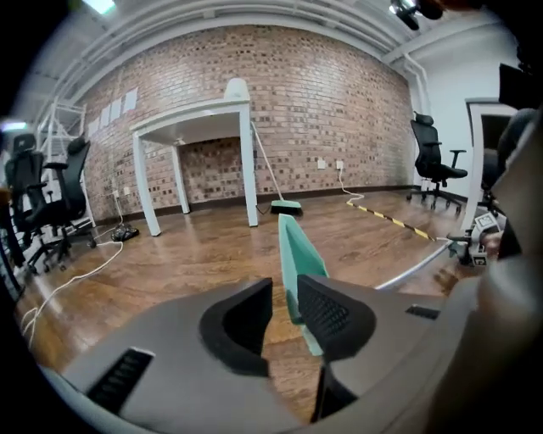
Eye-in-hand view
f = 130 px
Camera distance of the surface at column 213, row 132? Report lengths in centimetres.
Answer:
84.0 cm
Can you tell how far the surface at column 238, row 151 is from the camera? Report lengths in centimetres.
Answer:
112.7 cm
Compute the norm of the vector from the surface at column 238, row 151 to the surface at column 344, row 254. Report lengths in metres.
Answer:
1.198 m
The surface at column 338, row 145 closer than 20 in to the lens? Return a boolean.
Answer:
false
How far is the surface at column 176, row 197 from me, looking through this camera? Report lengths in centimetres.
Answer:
114.7 cm
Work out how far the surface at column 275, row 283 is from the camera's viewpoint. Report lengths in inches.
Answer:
14.6 in
